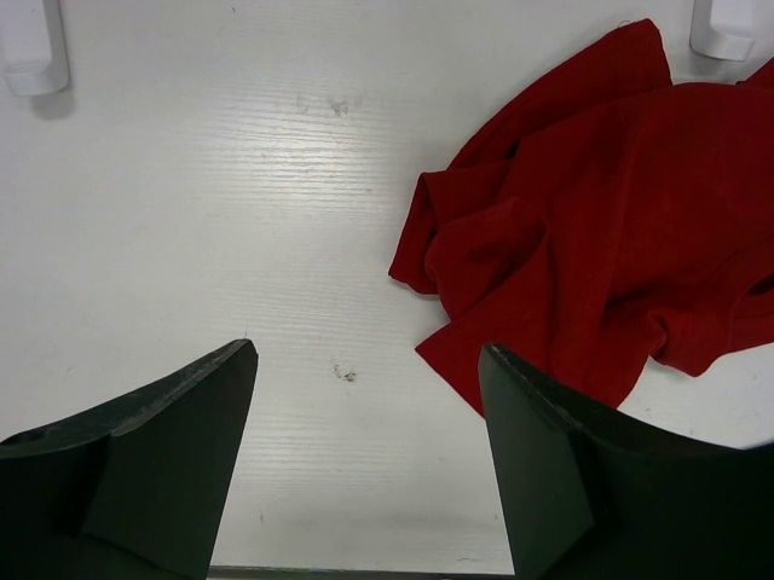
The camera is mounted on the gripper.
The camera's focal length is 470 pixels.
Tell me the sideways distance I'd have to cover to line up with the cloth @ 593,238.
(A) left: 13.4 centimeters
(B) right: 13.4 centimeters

(B)

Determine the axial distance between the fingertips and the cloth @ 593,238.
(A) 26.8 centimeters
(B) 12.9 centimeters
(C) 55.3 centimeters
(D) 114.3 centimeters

(B)

